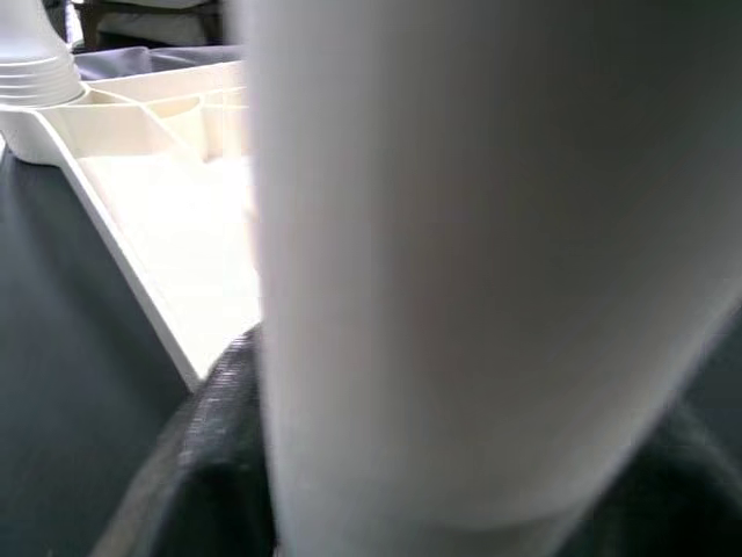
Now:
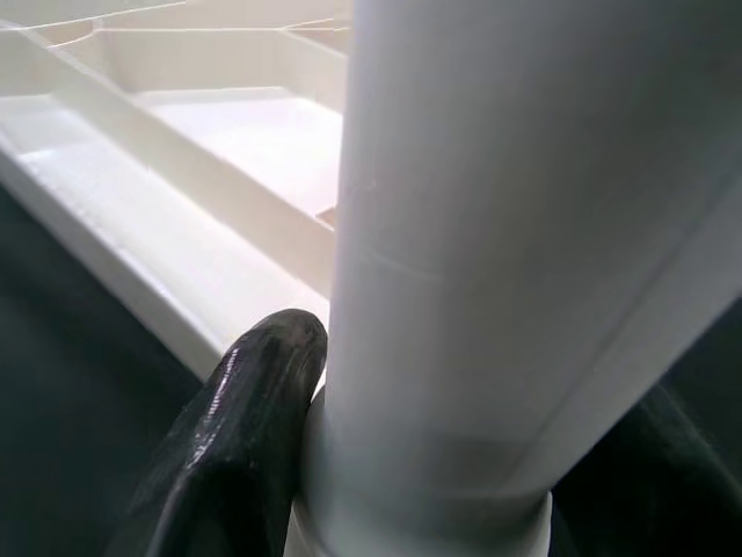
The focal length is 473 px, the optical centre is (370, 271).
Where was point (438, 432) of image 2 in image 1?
out of view
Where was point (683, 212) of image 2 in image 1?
out of view
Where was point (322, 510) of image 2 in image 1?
out of view
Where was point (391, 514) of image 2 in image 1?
out of view
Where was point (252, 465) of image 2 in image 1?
on the gripper
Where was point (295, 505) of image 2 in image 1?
out of view
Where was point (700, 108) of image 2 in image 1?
out of view
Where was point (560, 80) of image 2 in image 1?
out of view
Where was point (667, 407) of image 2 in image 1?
on the gripper
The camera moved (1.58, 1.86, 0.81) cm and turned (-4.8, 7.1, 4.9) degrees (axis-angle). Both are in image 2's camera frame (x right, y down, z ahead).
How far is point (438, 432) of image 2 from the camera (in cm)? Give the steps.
Match in image 1: out of view, so can't triangulate
Estimated depth ≈ 5.4 cm
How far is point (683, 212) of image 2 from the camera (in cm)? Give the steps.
Match in image 1: out of view, so can't triangulate
Estimated depth ≈ 4.5 cm
